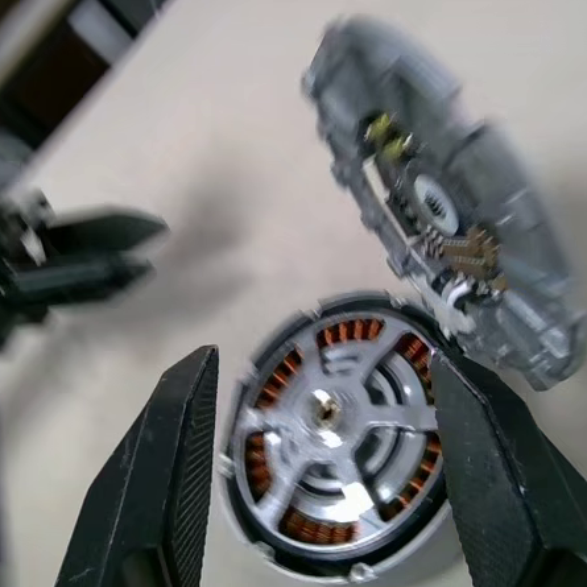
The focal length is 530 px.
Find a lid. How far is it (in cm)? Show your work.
Location: (438, 185)
Opposite edges: (336, 24), (558, 381)
Span in the image = √((558 − 336)² + (381 − 24)²) = 420 px
Actual span ≈ 8.2 cm
Distance from the camera = focal length × actual span ÷ span in the image = 530 × 8.2 ÷ 420 = 10.3 cm
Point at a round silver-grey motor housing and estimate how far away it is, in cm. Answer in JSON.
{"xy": [333, 459], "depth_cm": 14.4}
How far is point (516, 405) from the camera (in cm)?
7.7
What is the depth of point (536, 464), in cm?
6.8
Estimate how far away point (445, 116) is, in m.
0.094
